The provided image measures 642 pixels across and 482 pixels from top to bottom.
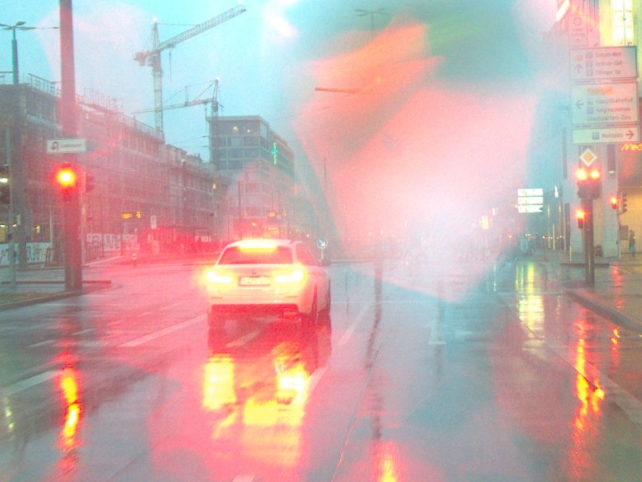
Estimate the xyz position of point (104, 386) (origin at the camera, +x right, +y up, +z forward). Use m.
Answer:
(-6.38, -4.11, 33.72)

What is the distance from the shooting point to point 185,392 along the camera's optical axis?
60.4 feet

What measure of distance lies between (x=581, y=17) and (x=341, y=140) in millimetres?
30733

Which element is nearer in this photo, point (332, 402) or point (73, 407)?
point (332, 402)

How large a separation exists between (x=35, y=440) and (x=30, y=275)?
15.1 feet

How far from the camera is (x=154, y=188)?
33777 millimetres

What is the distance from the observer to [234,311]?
1847 cm

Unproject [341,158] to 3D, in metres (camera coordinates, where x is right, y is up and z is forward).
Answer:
(1.16, 4.42, 62.32)

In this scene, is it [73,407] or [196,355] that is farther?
[73,407]

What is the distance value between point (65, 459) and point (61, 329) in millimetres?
3600

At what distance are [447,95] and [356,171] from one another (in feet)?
96.4

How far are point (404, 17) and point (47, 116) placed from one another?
10.8 m

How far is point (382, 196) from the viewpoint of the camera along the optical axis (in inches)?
2451

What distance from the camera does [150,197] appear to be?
111 ft

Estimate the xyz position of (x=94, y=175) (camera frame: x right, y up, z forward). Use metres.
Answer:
(-6.66, 1.84, 33.62)

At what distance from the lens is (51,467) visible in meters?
33.3

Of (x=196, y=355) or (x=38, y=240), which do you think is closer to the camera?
(x=196, y=355)

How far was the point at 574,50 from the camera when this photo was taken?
3227 centimetres

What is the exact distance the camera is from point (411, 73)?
32871mm

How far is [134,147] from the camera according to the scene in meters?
33.7

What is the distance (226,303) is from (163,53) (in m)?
16.6
